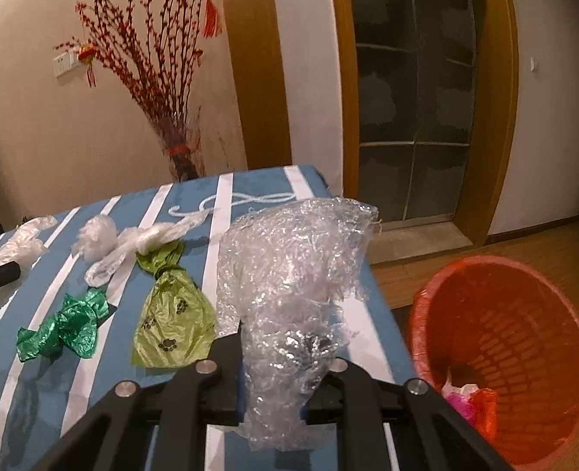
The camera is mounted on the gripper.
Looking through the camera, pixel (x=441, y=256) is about 138.7 cm away.
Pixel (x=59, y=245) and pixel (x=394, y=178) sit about 149.2 cm from each other.
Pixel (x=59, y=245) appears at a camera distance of 36.3 cm.
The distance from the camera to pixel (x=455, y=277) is 27.3 cm.
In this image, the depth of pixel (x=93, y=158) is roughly 78.9 cm.
